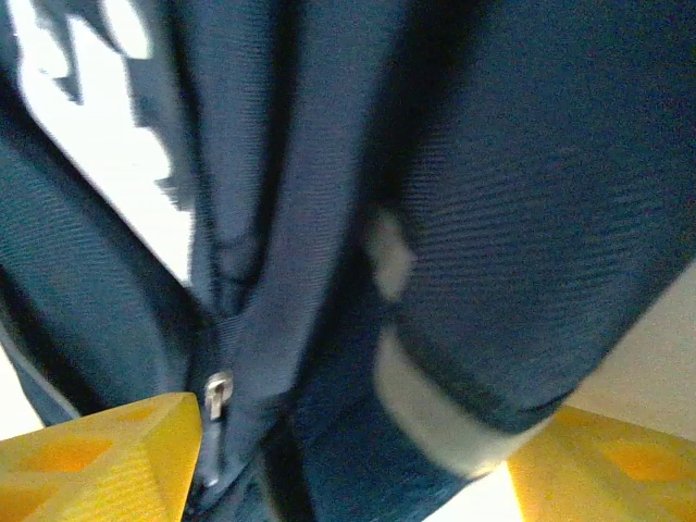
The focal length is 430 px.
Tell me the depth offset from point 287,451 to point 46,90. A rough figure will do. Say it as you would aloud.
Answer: Twenty-six millimetres
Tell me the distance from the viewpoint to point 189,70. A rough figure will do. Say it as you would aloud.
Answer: Eighty-nine millimetres
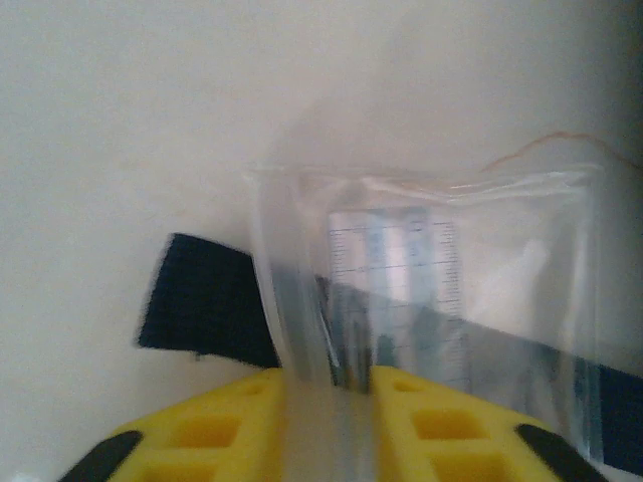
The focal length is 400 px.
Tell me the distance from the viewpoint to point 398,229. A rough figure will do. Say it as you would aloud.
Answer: Ninety-eight millimetres
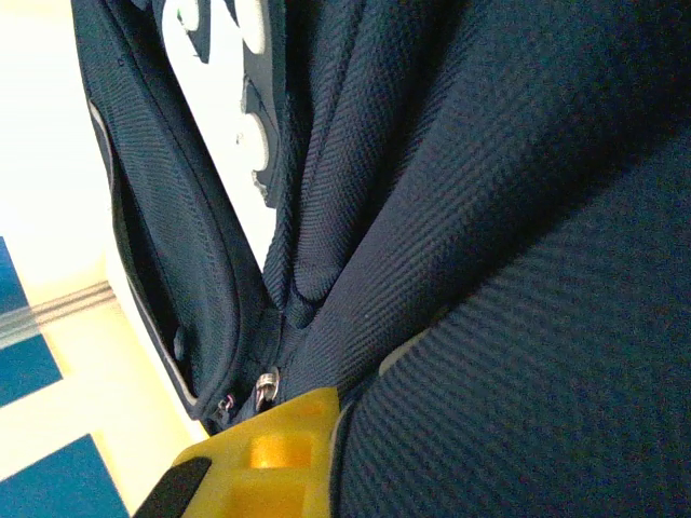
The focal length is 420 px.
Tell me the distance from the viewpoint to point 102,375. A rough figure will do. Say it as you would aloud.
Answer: Seven hundred eighty-five millimetres
